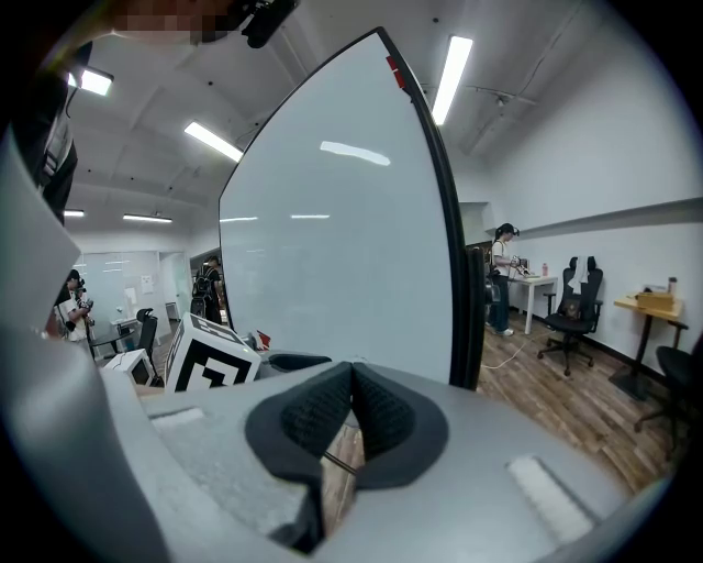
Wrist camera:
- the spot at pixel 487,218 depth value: 249.8 cm.
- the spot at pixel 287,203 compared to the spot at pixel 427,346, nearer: The spot at pixel 427,346.
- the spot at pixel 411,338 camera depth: 23.8 cm.
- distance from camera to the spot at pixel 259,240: 50.2 cm.
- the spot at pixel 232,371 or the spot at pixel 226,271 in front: The spot at pixel 232,371.
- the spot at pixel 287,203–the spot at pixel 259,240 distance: 19.5 cm.
